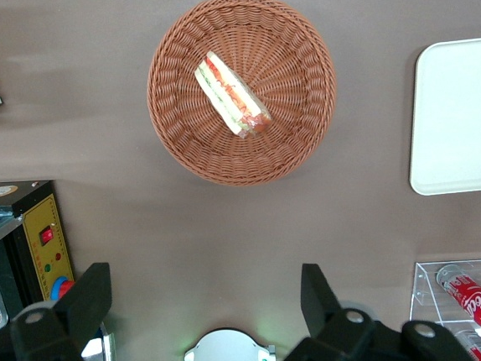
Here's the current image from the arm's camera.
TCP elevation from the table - 42.7 cm.
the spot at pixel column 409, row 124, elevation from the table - 0.0 cm.
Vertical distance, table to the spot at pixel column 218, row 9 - 4.9 cm.
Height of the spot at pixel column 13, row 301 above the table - 14.4 cm.
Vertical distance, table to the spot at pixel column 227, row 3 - 5.8 cm.
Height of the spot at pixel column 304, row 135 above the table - 3.9 cm.
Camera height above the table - 56.7 cm.
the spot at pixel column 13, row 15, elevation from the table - 0.0 cm.
